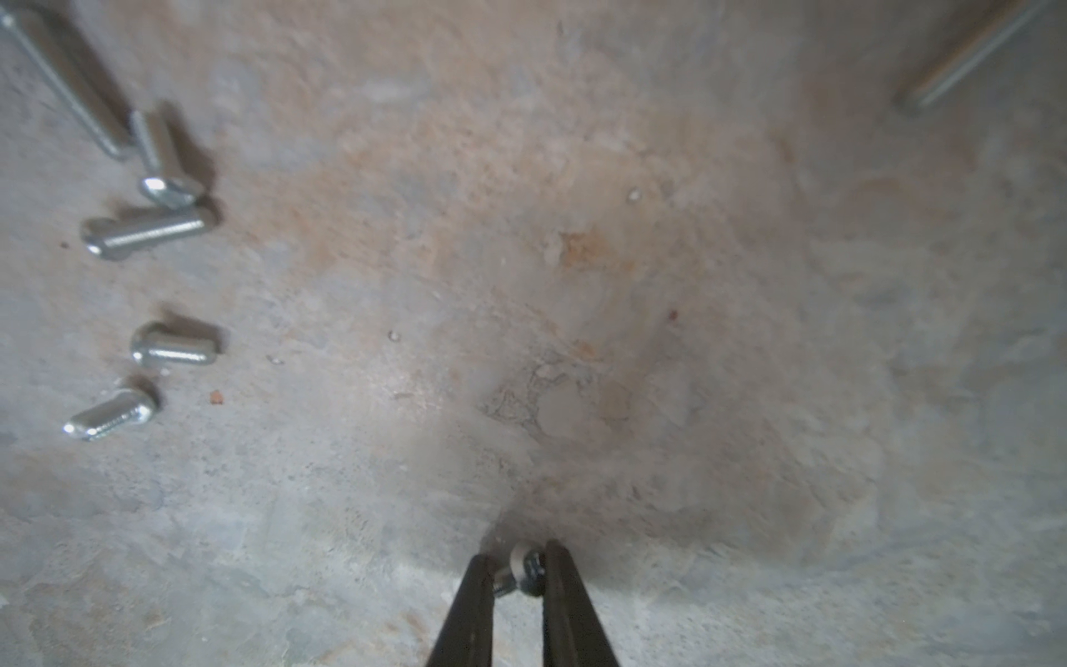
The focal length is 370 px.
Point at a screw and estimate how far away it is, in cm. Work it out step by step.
Location: (113, 239)
Opposite edges: (83, 242), (214, 226)
Span in the image = √((214 − 83)² + (242 − 226)²) = 132 px
Physical span ≈ 2.7 cm
Depth = focal length × physical span / span in the image = 370 × 2.7 / 132 = 7.6 cm
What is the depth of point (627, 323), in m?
0.074
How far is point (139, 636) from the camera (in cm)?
12.0
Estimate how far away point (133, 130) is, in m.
0.068
